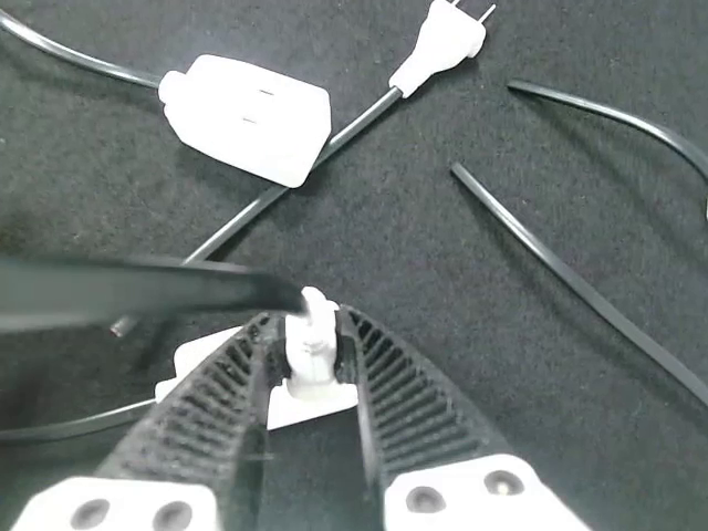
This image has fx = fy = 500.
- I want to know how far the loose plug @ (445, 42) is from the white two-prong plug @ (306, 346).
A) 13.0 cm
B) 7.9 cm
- A
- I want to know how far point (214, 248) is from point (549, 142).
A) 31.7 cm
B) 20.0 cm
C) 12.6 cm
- C
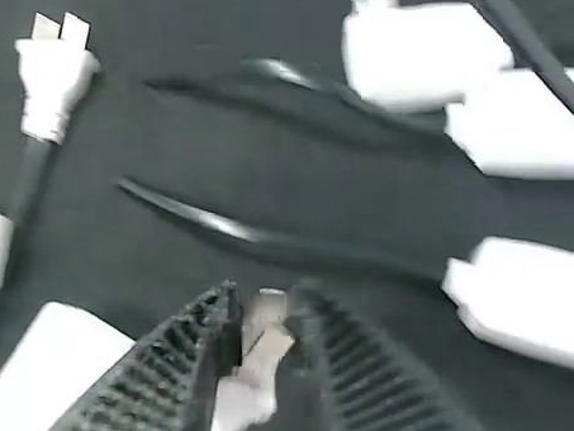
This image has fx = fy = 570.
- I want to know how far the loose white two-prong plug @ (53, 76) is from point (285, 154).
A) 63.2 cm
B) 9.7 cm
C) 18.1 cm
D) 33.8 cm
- B
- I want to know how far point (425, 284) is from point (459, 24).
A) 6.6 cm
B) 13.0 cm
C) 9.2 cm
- C
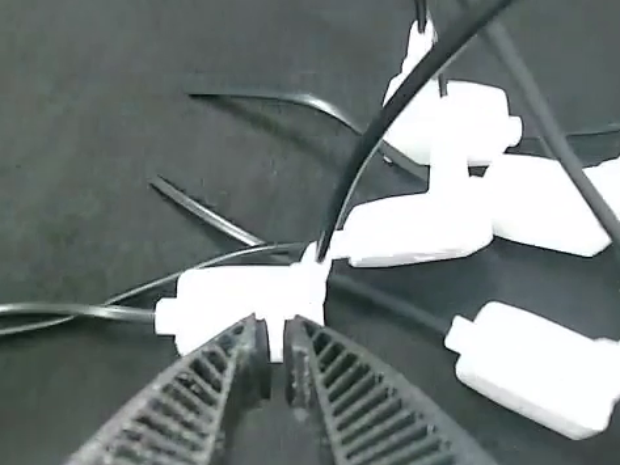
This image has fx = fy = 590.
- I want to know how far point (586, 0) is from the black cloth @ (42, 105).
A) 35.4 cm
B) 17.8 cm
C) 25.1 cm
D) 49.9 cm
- C
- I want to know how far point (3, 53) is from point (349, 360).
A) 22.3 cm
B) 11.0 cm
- A
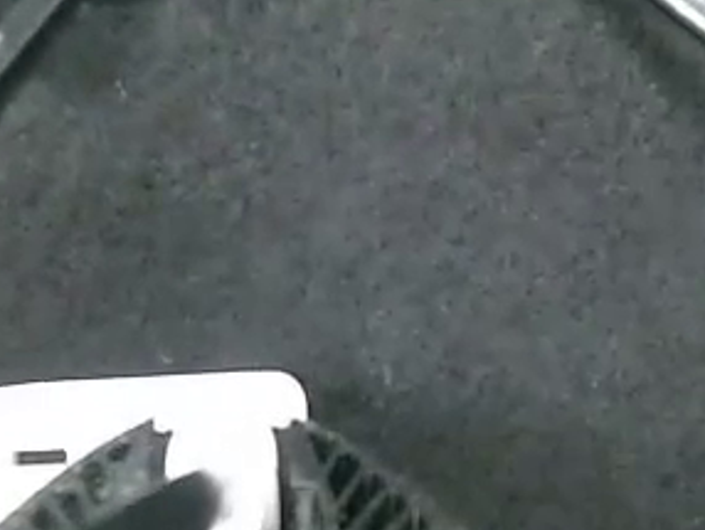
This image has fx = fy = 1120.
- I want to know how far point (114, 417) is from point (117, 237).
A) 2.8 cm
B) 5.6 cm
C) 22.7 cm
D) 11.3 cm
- A
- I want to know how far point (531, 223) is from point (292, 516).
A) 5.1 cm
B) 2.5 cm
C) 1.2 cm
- A
